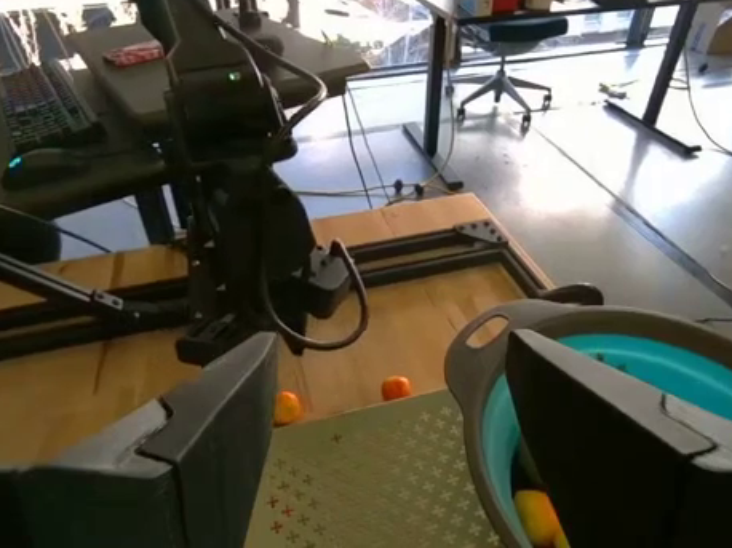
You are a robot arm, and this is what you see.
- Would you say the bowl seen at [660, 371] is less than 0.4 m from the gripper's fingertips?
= yes
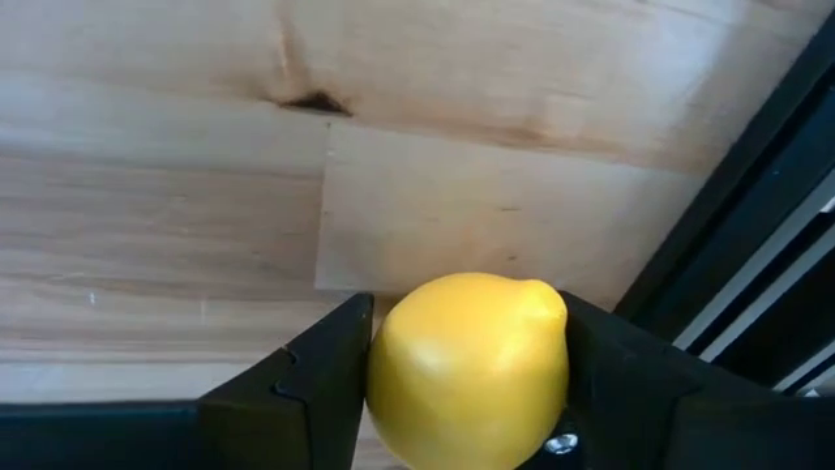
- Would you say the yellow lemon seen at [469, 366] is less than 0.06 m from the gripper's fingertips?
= yes
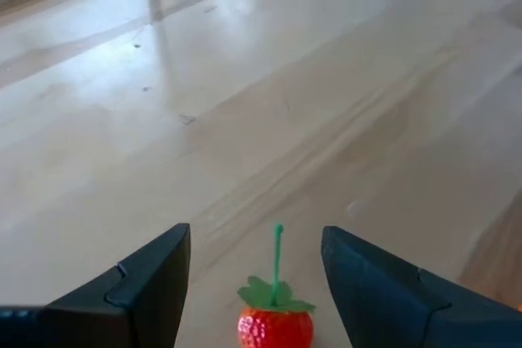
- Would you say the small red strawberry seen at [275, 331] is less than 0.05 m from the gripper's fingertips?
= yes
